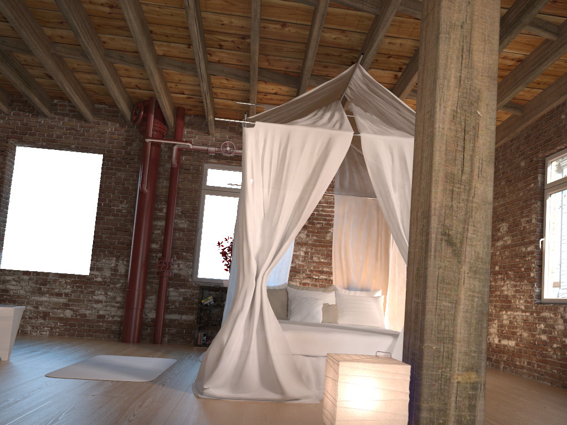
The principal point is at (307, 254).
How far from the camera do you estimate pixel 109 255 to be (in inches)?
274

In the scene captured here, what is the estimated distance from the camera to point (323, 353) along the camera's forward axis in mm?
3853

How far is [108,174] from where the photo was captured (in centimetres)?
707

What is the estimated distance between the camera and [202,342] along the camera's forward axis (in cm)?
675

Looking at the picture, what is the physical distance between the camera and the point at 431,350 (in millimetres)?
2078

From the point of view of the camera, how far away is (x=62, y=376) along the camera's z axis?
12.7ft

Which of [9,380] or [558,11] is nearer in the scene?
[9,380]

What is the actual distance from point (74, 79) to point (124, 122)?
3.17ft

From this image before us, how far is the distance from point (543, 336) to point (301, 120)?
3.74 m

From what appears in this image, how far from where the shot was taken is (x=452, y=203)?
2.15 metres

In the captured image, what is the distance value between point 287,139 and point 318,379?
1876 millimetres

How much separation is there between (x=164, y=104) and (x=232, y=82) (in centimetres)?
96

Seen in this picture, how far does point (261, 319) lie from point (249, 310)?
0.40 feet

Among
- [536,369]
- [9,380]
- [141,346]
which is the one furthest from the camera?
[141,346]

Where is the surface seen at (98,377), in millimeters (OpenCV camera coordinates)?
(-1666, 983, 3902)

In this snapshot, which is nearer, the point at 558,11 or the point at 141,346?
the point at 558,11

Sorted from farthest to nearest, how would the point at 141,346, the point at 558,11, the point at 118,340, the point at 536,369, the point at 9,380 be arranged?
the point at 118,340 → the point at 141,346 → the point at 536,369 → the point at 558,11 → the point at 9,380

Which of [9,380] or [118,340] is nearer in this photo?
[9,380]

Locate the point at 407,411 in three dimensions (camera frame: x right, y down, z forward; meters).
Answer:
(0.42, 0.66, 2.05)

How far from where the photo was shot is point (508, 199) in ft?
21.8

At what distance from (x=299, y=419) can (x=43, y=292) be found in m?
5.28

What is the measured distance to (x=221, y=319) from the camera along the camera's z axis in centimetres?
708

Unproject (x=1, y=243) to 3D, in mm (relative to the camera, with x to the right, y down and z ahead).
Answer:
(-4375, -165, 6983)
